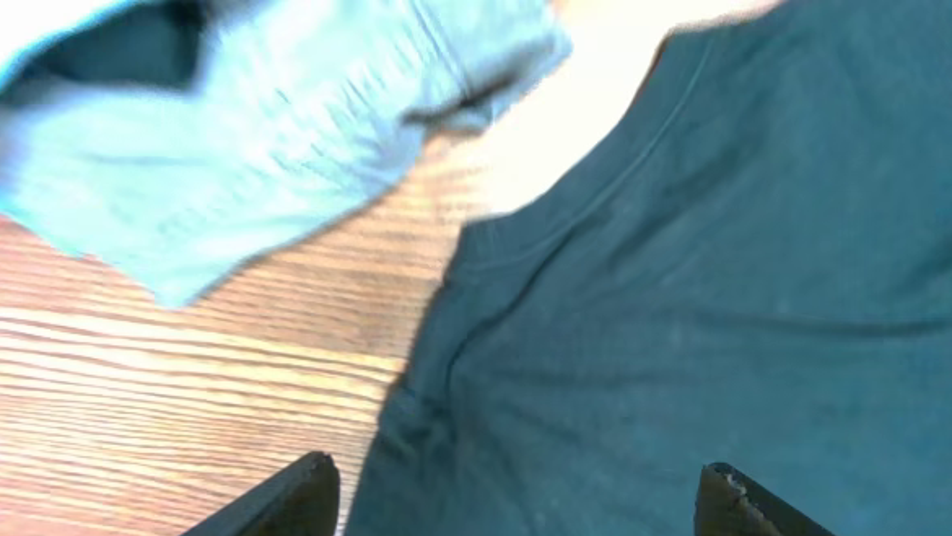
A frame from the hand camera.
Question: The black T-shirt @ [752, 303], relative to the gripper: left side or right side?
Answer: Right.

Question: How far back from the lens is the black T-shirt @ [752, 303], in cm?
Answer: 27 cm.

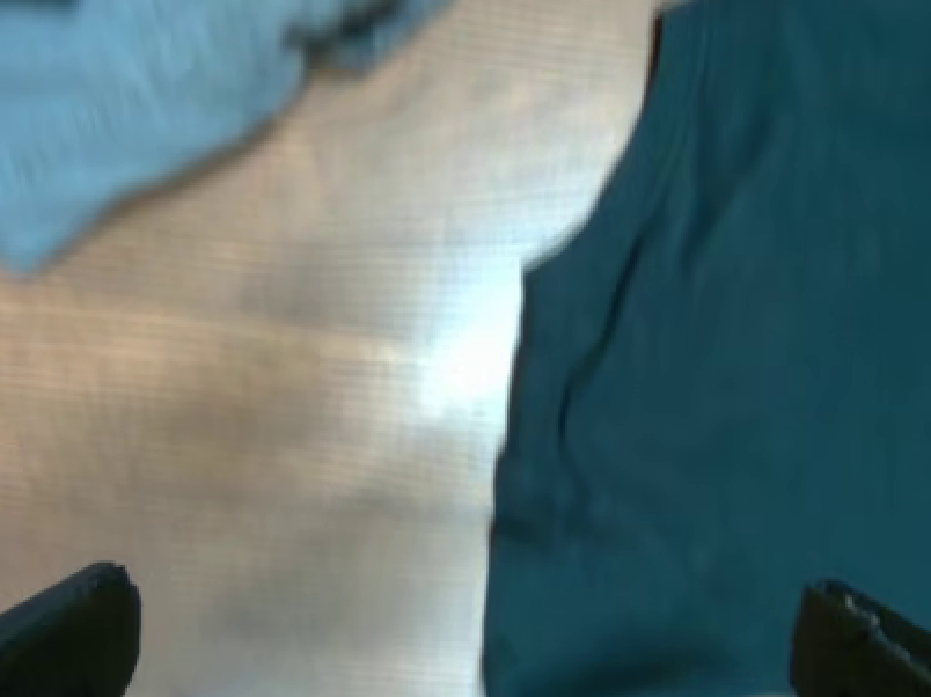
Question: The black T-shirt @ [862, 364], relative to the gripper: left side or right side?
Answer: Right.

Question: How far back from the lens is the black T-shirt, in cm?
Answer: 35 cm.

